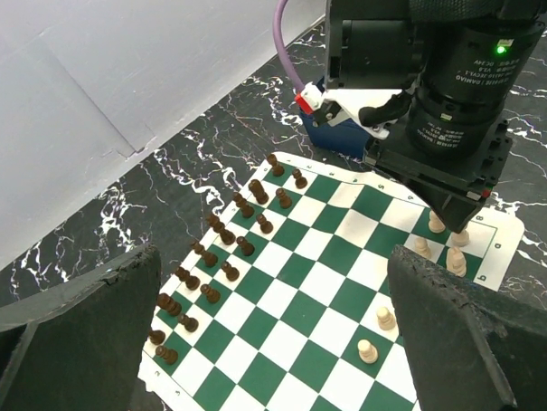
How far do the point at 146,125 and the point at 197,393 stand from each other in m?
0.475

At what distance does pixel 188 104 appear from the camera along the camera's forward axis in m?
0.719

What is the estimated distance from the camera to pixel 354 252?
0.421 meters

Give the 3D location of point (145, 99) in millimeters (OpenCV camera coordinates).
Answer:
(-221, -183, 675)

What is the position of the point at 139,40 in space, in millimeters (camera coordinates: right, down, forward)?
(-215, -265, 626)

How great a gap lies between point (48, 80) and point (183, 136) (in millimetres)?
218

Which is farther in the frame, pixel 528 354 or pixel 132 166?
pixel 132 166

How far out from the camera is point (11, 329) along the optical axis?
0.069 meters

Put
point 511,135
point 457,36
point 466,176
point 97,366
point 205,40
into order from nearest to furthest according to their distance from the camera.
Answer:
point 97,366 → point 457,36 → point 466,176 → point 511,135 → point 205,40

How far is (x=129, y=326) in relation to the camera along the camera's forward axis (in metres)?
0.117

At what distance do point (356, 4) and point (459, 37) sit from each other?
60 millimetres

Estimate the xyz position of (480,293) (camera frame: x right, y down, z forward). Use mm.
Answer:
(50, 21, 93)

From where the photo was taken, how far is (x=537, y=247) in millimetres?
354

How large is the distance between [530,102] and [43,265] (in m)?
0.721

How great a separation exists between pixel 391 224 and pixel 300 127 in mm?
229

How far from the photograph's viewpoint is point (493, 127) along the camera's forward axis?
0.298 metres

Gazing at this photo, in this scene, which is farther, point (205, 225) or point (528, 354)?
point (205, 225)

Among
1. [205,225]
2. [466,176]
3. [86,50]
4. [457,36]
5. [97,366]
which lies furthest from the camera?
[86,50]

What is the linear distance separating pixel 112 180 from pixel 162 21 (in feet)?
0.923

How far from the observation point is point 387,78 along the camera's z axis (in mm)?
230

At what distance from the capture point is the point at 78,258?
23.48 inches

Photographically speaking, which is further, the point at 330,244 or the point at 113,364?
the point at 330,244

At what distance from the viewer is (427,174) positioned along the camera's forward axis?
0.295 meters
